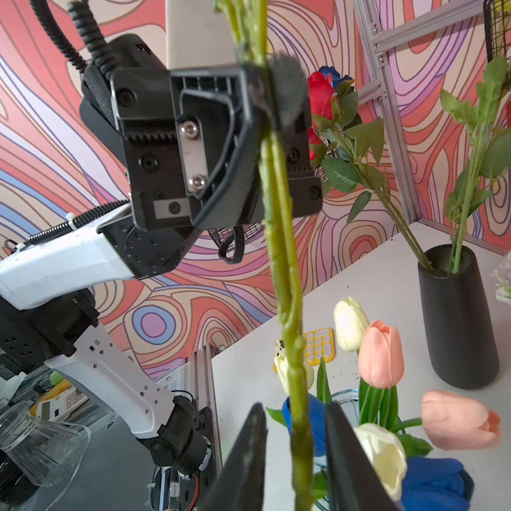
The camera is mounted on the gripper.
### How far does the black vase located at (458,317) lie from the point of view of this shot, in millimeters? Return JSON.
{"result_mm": 407}

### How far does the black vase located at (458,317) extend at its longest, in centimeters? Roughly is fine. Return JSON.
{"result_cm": 23}

